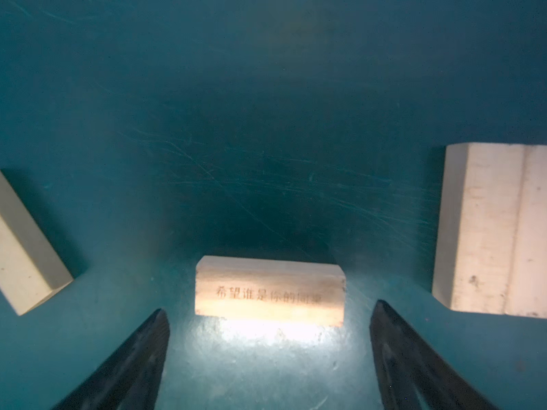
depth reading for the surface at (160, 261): 13.0 cm.
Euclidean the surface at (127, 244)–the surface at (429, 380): 14.1 cm.
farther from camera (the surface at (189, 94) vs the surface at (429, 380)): The surface at (189, 94).
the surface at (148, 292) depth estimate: 13.2 cm.
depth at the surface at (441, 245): 12.5 cm.
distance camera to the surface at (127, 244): 12.8 cm.
